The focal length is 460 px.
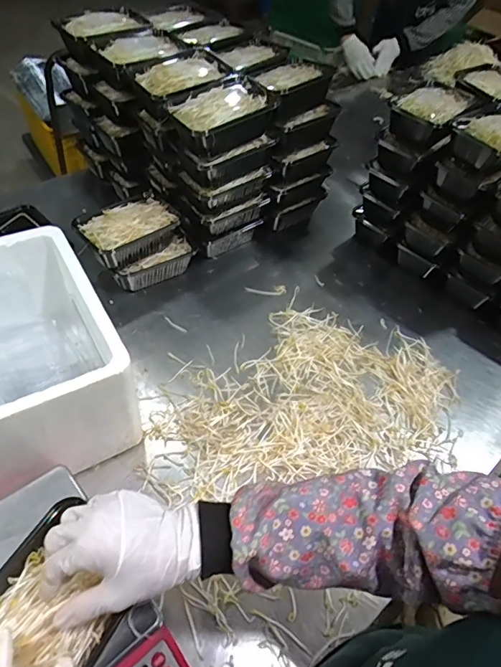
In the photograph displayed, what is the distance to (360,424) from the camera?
765 millimetres

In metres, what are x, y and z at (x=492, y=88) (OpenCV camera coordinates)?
(0.492, -0.500, 0.935)

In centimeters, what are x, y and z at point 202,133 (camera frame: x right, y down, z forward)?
(-7.9, -32.5, 74.6)

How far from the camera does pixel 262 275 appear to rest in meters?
1.015

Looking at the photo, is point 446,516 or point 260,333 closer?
point 446,516

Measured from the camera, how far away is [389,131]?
90.4 cm

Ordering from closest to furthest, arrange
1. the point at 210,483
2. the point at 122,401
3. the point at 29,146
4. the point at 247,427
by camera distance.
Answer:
the point at 122,401, the point at 210,483, the point at 247,427, the point at 29,146

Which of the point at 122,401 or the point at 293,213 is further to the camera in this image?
the point at 293,213

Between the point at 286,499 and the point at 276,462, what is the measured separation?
321 millimetres

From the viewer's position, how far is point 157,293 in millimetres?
927

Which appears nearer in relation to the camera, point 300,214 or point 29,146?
point 300,214

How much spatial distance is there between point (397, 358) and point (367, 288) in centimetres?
19.4

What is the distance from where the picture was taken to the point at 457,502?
0.346m

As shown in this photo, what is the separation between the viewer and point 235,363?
825 mm

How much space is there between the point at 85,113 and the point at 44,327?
510 millimetres

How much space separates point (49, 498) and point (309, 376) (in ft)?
1.498

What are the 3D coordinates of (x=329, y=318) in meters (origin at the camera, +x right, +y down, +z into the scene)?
(0.158, -0.029, 0.912)

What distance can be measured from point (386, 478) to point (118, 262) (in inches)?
24.53

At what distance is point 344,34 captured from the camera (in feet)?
5.378

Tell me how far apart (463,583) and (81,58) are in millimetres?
1048

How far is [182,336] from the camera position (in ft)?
2.808

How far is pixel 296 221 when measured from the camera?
3.623 ft

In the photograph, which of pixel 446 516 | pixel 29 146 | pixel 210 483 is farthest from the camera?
pixel 29 146
